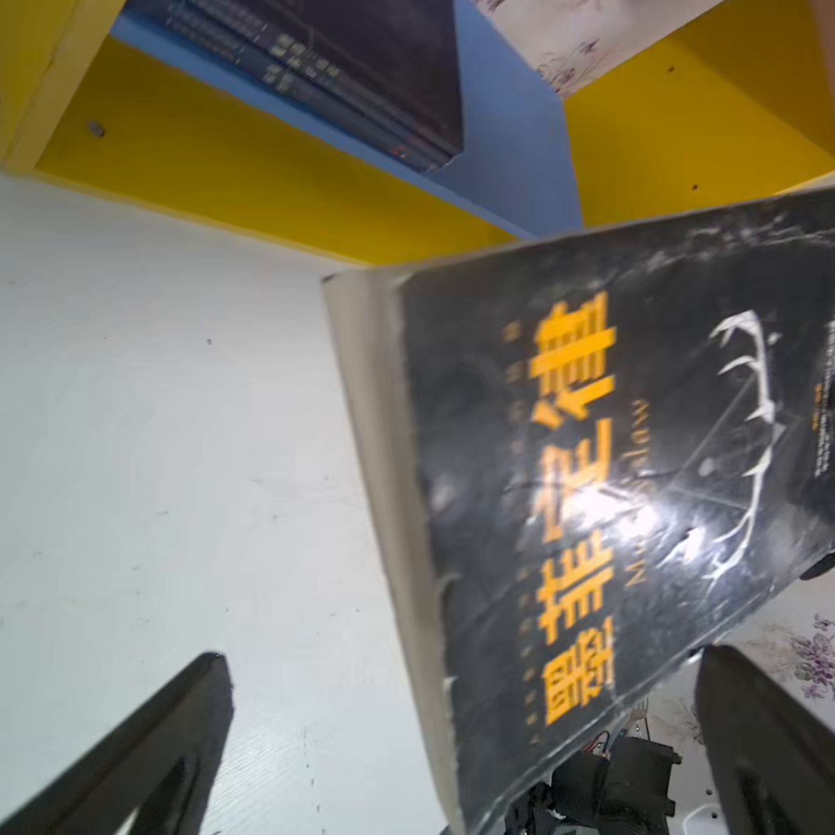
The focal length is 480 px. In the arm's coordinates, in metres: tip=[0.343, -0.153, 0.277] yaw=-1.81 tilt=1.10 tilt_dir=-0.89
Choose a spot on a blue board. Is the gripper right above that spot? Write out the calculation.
Blue board: at (509, 180)
Going straight down, the gripper lands at: (76, 615)
Gap right in the picture: about 0.228 m
Gap up in the picture: about 0.345 m
Picture right, in the arm's axes = (cos(yaw), sin(yaw)) = (cos(-1.81), sin(-1.81)) = (-0.237, -0.972)
Picture up, in the arm's axes = (-sin(yaw), cos(yaw)) = (0.972, -0.237)
Move = gap right * picture right + gap up * picture up = 0.228 * (-0.237, -0.972) + 0.345 * (0.972, -0.237) = (0.281, -0.303) m
Target = tip + move = (0.343, -0.153) + (0.281, -0.303) = (0.624, -0.456) m
Length of the move = sqrt(0.281^2 + (-0.303)^2) = 0.413 m
Lined up (within 0.02 m)? 0.413 >= 0.02, so no
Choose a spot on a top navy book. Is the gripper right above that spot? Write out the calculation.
Top navy book: at (381, 22)
Going straight down, the gripper lands at: (76, 615)
Gap right in the picture: about 0.036 m
Gap up in the picture: about 0.290 m
Picture right, in the arm's axes = (cos(yaw), sin(yaw)) = (cos(-1.81), sin(-1.81)) = (-0.237, -0.972)
Picture up, in the arm's axes = (-sin(yaw), cos(yaw)) = (0.972, -0.237)
Move = gap right * picture right + gap up * picture up = 0.036 * (-0.237, -0.972) + 0.290 * (0.972, -0.237) = (0.273, -0.104) m
Target = tip + move = (0.343, -0.153) + (0.273, -0.104) = (0.616, -0.257) m
Length of the move = sqrt(0.273^2 + (-0.104)^2) = 0.292 m
Lined up (within 0.02 m)? 0.292 >= 0.02, so no
